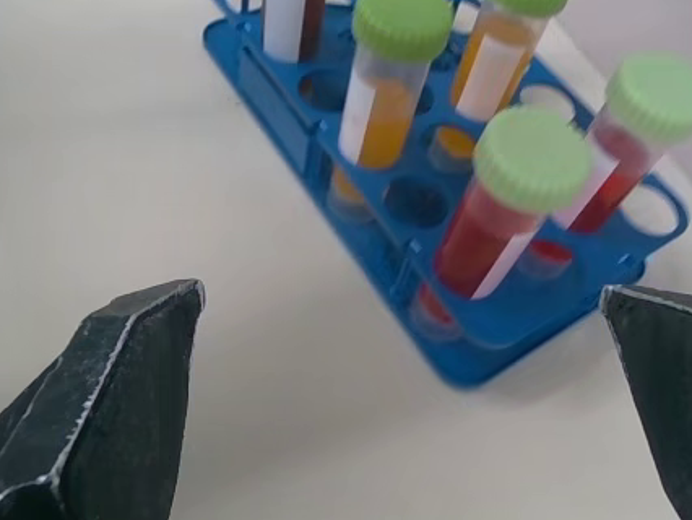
the red tube located at x=494, y=225 camera depth: 8.4 inches
Euclidean the red tube located at x=494, y=225–the surface at x=148, y=499: 6.3 inches
the surface at x=356, y=252 to the surface at x=413, y=369 dist: 2.3 inches
estimated depth of the surface at x=494, y=329: 9.7 inches
the surface at x=488, y=413 distance from lens: 10.5 inches
the surface at x=148, y=499 camera distance: 3.0 inches
